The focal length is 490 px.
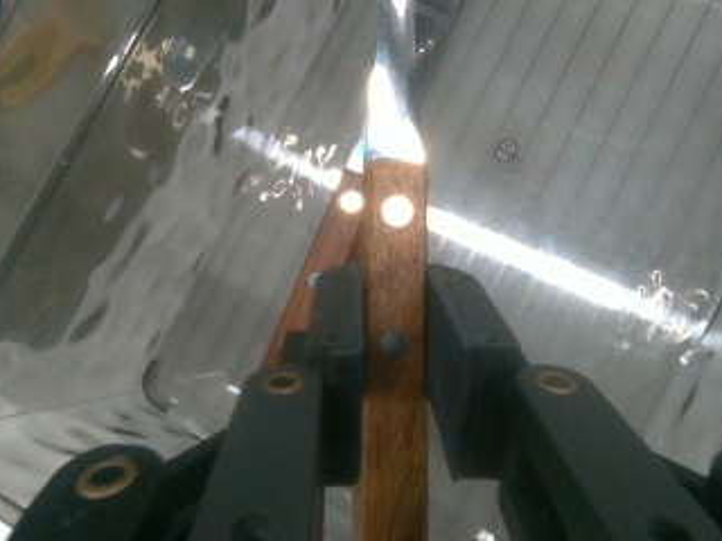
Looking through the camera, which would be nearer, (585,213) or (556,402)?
(556,402)

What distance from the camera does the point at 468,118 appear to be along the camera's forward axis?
0.529 feet

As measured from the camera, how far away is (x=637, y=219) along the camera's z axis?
0.501 ft

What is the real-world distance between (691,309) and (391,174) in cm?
11.5

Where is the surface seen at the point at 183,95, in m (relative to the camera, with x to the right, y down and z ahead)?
(-0.043, -0.042, 0.117)

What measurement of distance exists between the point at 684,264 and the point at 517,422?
0.115 meters

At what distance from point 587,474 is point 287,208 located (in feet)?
0.427

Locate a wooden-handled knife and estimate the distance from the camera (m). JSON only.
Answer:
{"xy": [395, 339], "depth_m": 0.087}

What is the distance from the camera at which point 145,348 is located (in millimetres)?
157

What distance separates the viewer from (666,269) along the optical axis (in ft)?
0.492

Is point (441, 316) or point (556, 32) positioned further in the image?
point (556, 32)

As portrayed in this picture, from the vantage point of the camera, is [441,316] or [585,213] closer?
[441,316]

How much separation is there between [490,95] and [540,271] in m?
0.060

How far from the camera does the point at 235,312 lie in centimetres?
16.3

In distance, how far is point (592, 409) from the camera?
63 mm

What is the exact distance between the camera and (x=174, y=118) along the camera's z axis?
118mm

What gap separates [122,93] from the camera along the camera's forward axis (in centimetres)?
9.9

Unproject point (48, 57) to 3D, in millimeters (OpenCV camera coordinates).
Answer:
(-74, -51, 114)
